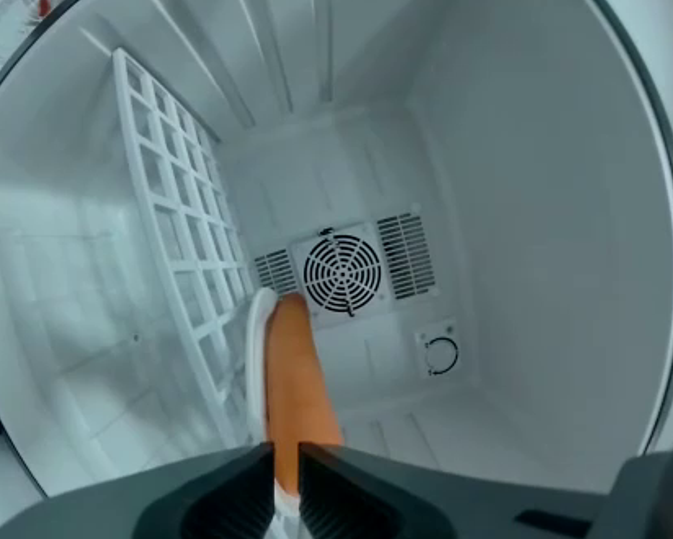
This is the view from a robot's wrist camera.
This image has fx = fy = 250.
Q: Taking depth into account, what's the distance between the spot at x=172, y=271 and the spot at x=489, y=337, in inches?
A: 10.7 inches
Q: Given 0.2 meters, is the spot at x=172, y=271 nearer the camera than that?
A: yes
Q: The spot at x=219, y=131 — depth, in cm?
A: 21.7 centimeters
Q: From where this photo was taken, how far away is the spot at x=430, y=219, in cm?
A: 26.8 centimeters
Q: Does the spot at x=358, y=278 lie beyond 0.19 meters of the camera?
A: yes
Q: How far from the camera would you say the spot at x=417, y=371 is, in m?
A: 0.270 meters
